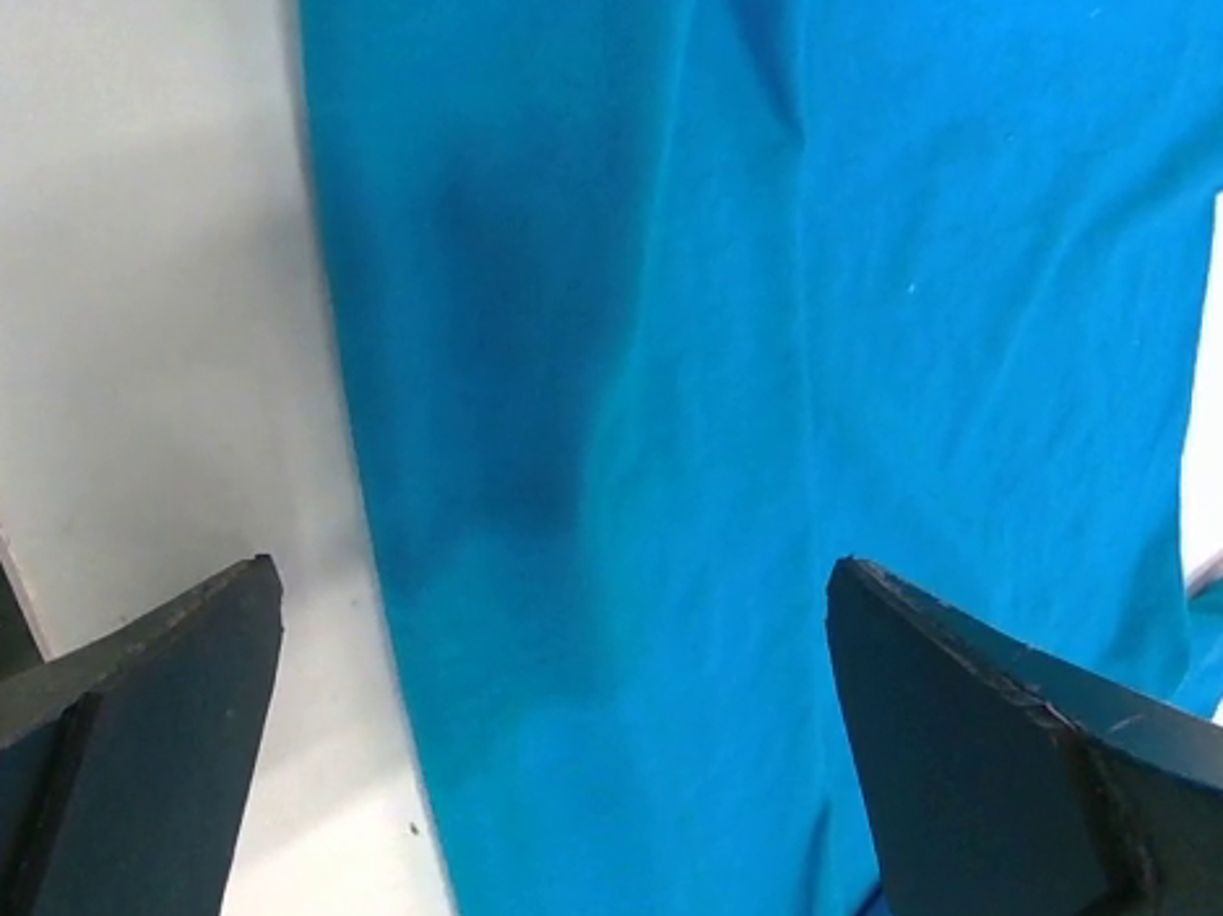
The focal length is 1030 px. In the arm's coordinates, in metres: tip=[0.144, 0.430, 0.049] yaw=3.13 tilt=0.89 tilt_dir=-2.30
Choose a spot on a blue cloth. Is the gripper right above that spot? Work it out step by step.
Blue cloth: pixel (768, 170)
Spot straight below the gripper: (421, 511)
Offset right in the image ~ 0.084 m
Offset up in the image ~ 0.056 m
Image right, in the arm's axes = (cos(yaw), sin(yaw)) = (cos(3.13), sin(3.13)) = (-1.000, 0.012)
Image up, in the arm's axes = (-sin(yaw), cos(yaw)) = (-0.012, -1.000)
Move = offset right * image right + offset up * image up = 0.084 * (-1.000, 0.012) + 0.056 * (-0.012, -1.000) = (-0.085, -0.055) m
New position = tip + move = (0.144, 0.430) + (-0.085, -0.055) = (0.059, 0.375) m
Distance to move = sqrt((-0.085)**2 + (-0.055)**2) = 0.101 m
Lined up (within 0.02 m)? 0.101 >= 0.02, so no
